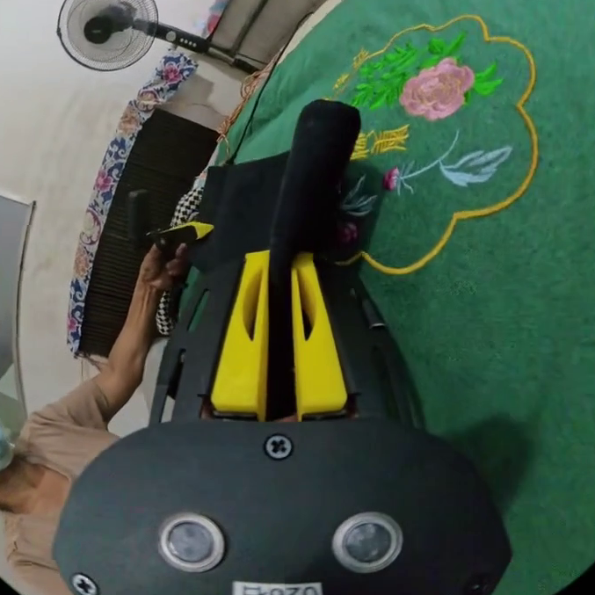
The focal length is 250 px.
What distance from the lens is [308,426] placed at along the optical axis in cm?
5.4

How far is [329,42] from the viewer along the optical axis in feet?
0.84

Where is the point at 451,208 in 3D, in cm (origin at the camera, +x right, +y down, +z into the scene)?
(8.9, -4.7, 12.0)

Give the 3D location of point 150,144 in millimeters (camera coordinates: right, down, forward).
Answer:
(-730, -730, 937)

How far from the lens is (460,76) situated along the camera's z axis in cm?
10.5

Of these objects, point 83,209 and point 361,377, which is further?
point 83,209

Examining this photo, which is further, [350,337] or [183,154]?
[183,154]

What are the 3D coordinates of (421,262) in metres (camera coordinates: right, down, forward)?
(0.073, -0.019, 0.136)

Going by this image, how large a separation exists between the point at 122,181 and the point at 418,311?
4.400 feet

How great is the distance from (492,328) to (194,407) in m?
0.12

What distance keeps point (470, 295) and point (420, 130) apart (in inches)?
4.76

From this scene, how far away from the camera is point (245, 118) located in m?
0.60

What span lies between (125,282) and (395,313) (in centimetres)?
134.9

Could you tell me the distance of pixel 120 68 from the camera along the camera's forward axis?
0.62m

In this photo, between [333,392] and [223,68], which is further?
[223,68]

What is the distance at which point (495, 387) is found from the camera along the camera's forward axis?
9.1cm

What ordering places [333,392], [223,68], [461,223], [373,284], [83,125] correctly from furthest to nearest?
[223,68], [83,125], [373,284], [461,223], [333,392]

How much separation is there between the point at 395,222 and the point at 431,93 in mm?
108

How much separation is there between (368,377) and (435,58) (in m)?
0.23

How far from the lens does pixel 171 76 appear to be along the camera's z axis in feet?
2.84

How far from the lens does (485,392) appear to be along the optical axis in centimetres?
9.4

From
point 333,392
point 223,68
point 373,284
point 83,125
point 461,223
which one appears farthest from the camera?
point 223,68

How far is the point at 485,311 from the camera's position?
10.1 centimetres
